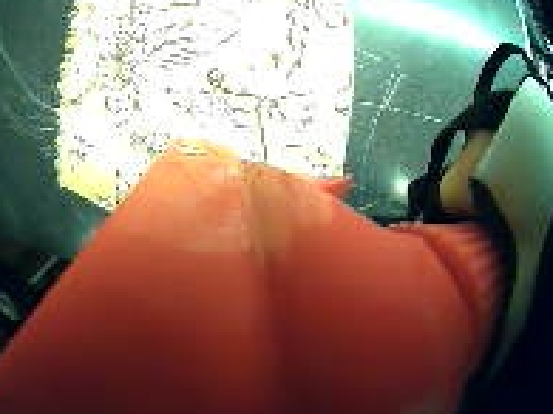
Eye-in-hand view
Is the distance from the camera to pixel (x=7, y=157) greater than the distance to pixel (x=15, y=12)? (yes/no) Yes
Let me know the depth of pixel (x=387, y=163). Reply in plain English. From the viewpoint of this photo, pixel (x=387, y=163) is 9.0 in away.
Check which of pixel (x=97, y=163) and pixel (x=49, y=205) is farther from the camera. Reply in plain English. Depth comparison of pixel (x=97, y=163) and pixel (x=49, y=205): the farther is pixel (x=49, y=205).
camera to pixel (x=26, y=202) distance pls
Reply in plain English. The distance between the camera and pixel (x=26, y=202) comes out to 8.6 in.
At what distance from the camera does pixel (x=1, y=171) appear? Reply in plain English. From the viewpoint of this photo, pixel (x=1, y=171) is 7.0 in away.
